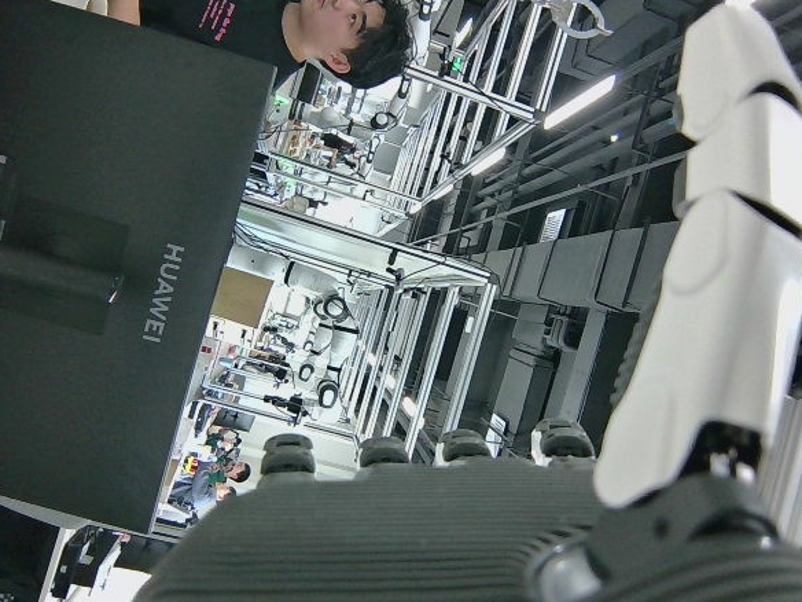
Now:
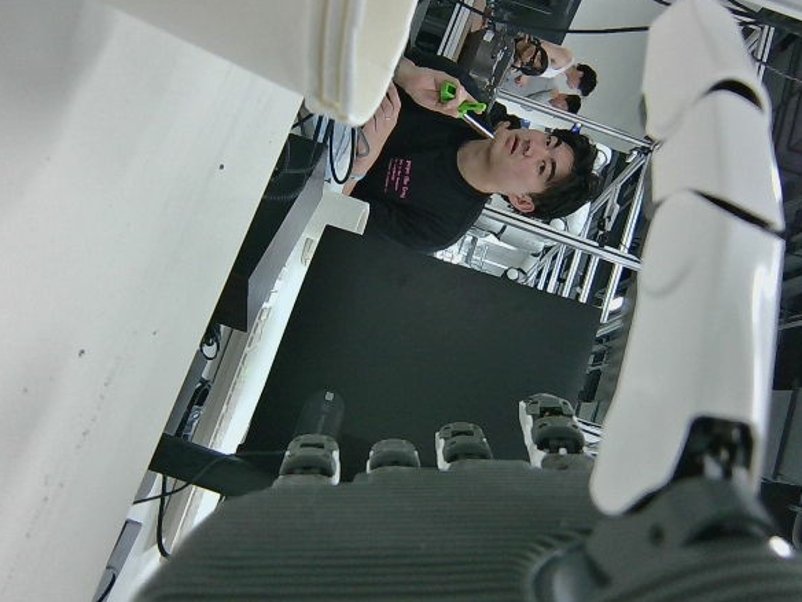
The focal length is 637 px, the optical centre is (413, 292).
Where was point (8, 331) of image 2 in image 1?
out of view
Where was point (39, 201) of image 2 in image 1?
out of view
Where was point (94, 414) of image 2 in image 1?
out of view
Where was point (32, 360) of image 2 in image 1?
out of view
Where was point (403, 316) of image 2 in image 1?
[72, 77]
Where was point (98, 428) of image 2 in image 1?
out of view
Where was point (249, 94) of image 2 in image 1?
out of view
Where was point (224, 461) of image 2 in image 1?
out of view
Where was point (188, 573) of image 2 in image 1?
on the gripper
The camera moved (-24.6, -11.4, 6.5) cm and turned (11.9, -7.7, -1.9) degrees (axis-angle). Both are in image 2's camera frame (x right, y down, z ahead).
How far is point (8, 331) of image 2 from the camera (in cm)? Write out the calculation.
Match in image 1: out of view, so can't triangulate
Depth by eye ~ 25.9 cm
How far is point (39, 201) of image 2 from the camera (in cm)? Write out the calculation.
Match in image 1: out of view, so can't triangulate
Depth by eye ~ 25.0 cm
